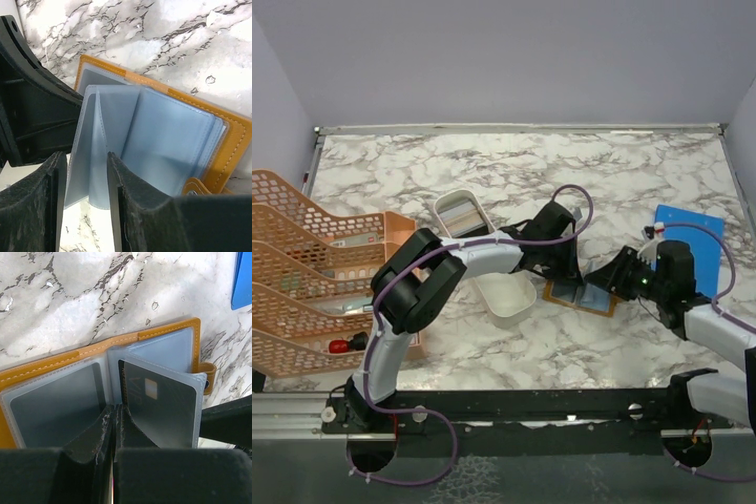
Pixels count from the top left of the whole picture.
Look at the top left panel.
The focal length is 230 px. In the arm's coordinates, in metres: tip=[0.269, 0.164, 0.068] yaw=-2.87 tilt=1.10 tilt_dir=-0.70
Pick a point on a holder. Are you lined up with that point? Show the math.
Holder: pixel (238, 136)
Where the gripper would land, going straight down: (86, 156)
Gap right in the image ≈ 0.073 m
Gap up in the image ≈ 0.014 m
Image right, in the arm's axes = (cos(yaw), sin(yaw)) = (cos(-2.87), sin(-2.87)) = (-0.963, -0.268)
Image up, in the arm's axes = (-sin(yaw), cos(yaw)) = (0.268, -0.963)
Move = gap right · image right + gap up · image up = 0.073 · (-0.963, -0.268) + 0.014 · (0.268, -0.963) = (-0.067, -0.033) m
New position = tip + move = (0.269, 0.164) + (-0.067, -0.033) = (0.202, 0.131) m
Distance to move = √((-0.067)² + (-0.033)²) = 0.075 m
Lined up (within 0.02 m)? 0.075 ≥ 0.02, so no
